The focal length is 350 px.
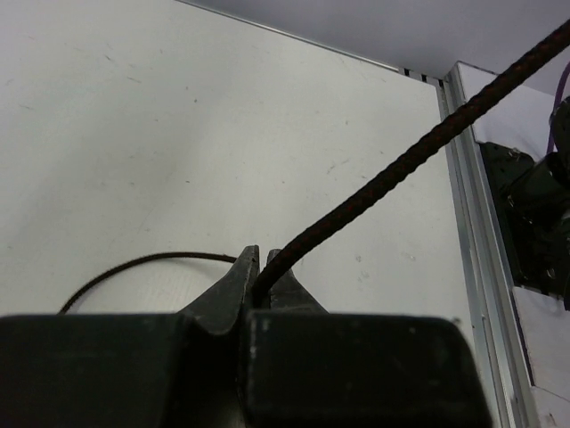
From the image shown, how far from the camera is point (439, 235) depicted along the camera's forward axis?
0.346m

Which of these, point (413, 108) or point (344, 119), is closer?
point (344, 119)

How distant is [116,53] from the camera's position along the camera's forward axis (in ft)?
1.274

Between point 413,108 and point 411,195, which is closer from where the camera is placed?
point 411,195

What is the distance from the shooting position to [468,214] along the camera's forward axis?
38.0cm

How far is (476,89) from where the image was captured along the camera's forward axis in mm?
527

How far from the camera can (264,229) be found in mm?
303

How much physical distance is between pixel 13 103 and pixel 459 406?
0.403m

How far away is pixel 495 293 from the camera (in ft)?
1.074

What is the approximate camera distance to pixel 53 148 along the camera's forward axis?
0.983 feet

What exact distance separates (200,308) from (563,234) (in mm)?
443

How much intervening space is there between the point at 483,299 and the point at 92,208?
34.9 centimetres

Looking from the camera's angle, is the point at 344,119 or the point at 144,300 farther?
the point at 344,119

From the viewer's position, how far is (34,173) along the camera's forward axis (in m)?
0.282

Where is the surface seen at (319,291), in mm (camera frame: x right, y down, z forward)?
(33, 59, 282)

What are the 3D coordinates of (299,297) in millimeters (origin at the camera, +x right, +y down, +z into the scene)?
(6, 21, 92)

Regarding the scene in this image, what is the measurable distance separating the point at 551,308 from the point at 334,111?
30.0 centimetres
